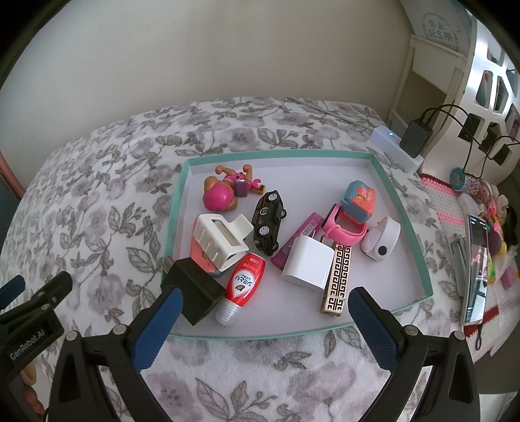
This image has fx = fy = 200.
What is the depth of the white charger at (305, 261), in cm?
19.6
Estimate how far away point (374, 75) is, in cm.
37.5
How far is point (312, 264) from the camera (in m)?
0.18
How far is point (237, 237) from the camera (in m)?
0.20
